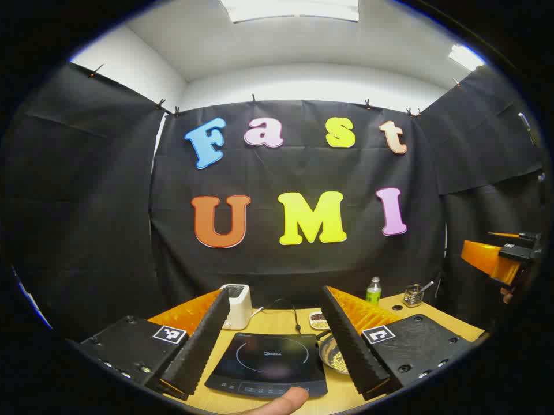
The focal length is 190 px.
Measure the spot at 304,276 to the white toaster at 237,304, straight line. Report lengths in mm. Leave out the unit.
391
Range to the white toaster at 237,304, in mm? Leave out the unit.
516
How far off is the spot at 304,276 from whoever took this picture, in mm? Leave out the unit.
807
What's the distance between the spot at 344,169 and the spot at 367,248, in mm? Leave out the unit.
488
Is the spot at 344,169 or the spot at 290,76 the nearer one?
spot at 344,169
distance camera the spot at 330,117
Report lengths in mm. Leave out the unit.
958
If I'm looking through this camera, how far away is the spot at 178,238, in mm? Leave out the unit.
816
